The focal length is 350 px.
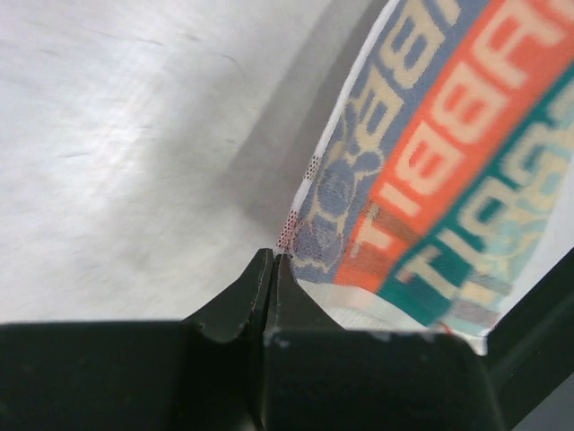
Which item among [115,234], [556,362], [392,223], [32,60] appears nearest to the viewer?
[32,60]

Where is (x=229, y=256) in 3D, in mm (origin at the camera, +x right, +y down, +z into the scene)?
(-33, 22, 208)

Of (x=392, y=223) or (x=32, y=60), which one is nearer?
(x=32, y=60)

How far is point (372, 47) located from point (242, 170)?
91 millimetres

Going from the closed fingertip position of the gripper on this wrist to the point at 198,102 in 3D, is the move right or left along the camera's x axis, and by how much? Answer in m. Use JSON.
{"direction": "left", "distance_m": 0.037}

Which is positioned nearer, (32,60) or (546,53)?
(32,60)

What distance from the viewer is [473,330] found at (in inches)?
10.97

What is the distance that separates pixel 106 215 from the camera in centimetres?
18.2

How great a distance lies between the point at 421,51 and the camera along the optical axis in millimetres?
183

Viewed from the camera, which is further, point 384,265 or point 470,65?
point 384,265

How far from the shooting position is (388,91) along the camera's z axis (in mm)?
187

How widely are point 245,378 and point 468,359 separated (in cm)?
3.6

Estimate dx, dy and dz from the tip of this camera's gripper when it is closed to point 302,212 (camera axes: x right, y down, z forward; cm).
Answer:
(1.5, -2.1, 4.7)

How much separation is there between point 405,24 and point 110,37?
0.140 meters

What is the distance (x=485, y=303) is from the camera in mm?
270

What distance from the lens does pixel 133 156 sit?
6.87 inches

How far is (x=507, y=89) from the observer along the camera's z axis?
7.94 inches

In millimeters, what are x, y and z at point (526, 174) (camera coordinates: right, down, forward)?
(158, -29, 228)

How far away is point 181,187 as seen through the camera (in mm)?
186

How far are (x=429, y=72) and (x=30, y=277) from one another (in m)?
0.238

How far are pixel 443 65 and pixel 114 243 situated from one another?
0.661 ft

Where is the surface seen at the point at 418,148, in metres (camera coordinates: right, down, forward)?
(0.077, -0.041, 0.204)

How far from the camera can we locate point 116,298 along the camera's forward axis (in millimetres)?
200

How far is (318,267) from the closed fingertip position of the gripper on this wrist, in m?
0.069

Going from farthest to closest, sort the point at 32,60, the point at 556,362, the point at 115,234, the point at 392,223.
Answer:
the point at 556,362
the point at 392,223
the point at 115,234
the point at 32,60

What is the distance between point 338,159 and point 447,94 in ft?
0.235

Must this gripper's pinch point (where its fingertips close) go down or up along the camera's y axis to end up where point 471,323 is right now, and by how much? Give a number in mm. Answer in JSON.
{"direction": "down", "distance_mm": 65}
